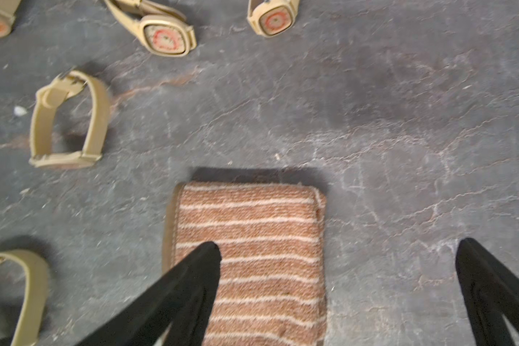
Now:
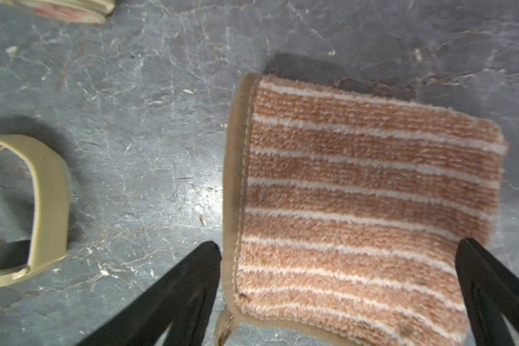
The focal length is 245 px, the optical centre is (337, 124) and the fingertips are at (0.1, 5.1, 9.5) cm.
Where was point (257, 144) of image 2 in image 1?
[182, 222]
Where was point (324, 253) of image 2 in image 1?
[225, 286]
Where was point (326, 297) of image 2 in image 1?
[232, 322]
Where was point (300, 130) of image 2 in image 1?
[207, 210]
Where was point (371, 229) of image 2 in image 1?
[254, 263]
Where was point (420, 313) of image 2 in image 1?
[288, 315]
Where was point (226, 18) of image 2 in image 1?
[168, 153]
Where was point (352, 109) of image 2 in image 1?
[236, 193]
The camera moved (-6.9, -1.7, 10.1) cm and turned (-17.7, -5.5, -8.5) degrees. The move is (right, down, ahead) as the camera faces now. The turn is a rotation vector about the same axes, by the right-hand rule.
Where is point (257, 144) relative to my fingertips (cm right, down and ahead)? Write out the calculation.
Match in image 1: (182, 222)
Lens distortion: small
Corrected for the turn = (182, 222) rotated by (17.7, 5.5, 8.5) degrees = (215, 120)
Shift in x = 215 - 257 = -42 px
Pixels from centre = 215 - 337 = -122 px
Depth = (focal length * move right - pixels from centre * move ahead) / shift = (245 * (-6.9) - (-122) * 10.1) / (-42) = (-1690.5 - (-1232.2)) / (-42) = -458.3 / (-42) = 10.9 cm
Right of the camera = (x - centre x) * depth / focal length = (257 - 337) * 10.9 / 245 = -3.6 cm
Down from the camera = (y - centre y) * depth / focal length = (144 - 124) * 10.9 / 245 = 0.9 cm
From the fingertips = (right, down, depth) - fingertips = (-3.6, 0.9, 10.9) - (0.1, 5.1, 9.5) = (-3.7, -4.2, 1.4) cm
Is that point where the fingertips would close? no
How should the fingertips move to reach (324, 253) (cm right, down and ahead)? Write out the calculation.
Match in image 1: (225, 286)
Lens distortion: small, but non-square pixels can throw off triangulation
Depth by eye ≈ 10.8 cm
Right of the camera ≈ -0.6 cm
Down from the camera ≈ 5.3 cm
From the fingertips = (right, down, depth) - fingertips = (-0.6, 5.3, 10.8) - (0.1, 5.1, 9.5) = (-0.7, 0.2, 1.3) cm
Is that point where the fingertips would close? maybe
